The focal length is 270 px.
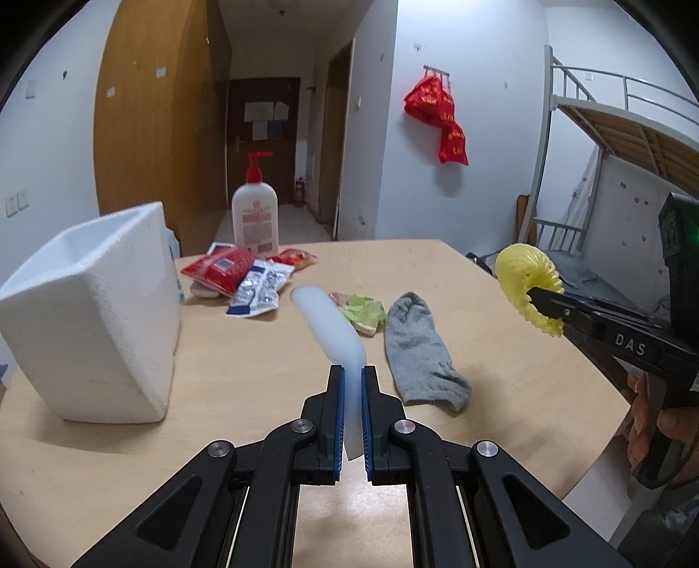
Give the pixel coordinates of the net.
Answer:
[527,275]

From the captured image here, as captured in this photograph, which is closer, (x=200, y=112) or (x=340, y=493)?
(x=340, y=493)

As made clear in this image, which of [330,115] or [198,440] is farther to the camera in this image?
[330,115]

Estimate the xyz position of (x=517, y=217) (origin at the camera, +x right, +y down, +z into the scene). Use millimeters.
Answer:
(1519, -798, 2034)

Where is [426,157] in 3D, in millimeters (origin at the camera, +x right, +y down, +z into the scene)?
(491, -959, 1516)

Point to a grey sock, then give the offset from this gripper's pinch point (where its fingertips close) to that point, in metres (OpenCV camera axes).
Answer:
(420, 349), offset (0.081, 0.018, 0.175)

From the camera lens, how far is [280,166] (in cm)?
353.9

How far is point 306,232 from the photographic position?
2.866 metres

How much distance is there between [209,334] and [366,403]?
27.9 cm

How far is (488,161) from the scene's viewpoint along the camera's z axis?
5.407 feet

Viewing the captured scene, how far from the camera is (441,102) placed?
47.47 inches

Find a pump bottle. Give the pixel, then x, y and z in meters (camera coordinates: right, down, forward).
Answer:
(256, 214), at (-0.160, -0.152, 0.419)

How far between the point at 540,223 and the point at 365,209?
3.939 ft

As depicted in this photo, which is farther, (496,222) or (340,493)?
(496,222)

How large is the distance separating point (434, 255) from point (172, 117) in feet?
5.258

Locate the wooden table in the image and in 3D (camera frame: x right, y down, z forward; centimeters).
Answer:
(262, 393), at (-8.6, 8.6, 24.3)

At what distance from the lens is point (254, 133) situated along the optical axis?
3.124 meters

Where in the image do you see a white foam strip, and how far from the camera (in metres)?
(327, 322), 0.144 metres

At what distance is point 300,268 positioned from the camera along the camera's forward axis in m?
0.465

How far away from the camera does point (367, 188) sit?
1742mm

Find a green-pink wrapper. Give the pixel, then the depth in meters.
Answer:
[360,309], 0.331 meters

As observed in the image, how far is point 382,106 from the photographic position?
1.341 m

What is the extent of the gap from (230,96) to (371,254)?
3962mm
